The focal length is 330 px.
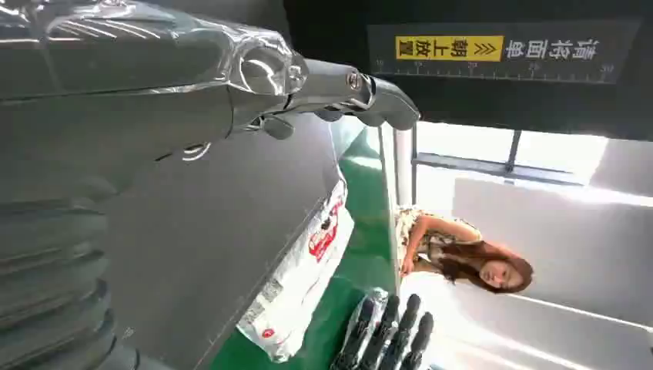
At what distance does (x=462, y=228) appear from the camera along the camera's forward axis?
178.7 centimetres

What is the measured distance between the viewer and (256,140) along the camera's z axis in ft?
1.149

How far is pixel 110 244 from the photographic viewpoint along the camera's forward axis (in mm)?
226
